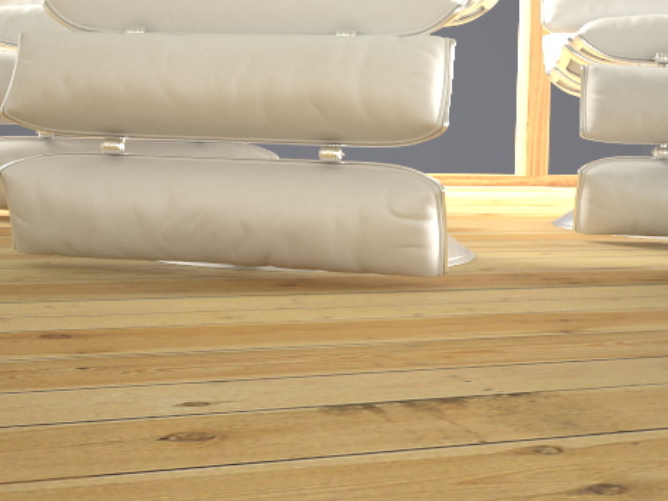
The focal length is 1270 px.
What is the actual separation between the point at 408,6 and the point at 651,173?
0.72 metres

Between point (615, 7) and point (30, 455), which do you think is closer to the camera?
point (30, 455)

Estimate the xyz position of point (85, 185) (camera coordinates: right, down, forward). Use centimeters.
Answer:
(-31, -8, 156)

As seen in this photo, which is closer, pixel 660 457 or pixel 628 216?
pixel 660 457

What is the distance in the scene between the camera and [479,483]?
2.39ft

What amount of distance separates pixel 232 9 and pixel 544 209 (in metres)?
1.46

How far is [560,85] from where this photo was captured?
257 cm

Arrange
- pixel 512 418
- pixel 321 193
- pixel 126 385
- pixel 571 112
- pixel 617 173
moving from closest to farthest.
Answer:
pixel 512 418, pixel 126 385, pixel 321 193, pixel 617 173, pixel 571 112

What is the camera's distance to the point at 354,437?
82 centimetres

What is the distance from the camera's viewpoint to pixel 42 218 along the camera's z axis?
1.58 metres

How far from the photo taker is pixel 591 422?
2.88ft

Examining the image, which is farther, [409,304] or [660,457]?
[409,304]

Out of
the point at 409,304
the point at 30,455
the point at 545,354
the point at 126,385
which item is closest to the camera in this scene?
the point at 30,455

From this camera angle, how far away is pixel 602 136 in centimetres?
209

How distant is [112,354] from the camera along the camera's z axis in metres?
1.07

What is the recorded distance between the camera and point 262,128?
1.52m

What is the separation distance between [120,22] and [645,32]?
960 millimetres

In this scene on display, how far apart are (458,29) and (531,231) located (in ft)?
5.20

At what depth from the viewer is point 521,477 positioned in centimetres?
74

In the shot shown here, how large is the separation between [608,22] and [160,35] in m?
0.93

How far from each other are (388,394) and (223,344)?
0.23m

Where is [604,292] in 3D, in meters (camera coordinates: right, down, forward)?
(0.32, 0.05, 1.53)

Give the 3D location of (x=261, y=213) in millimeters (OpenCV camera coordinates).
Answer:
(-86, -44, 1504)
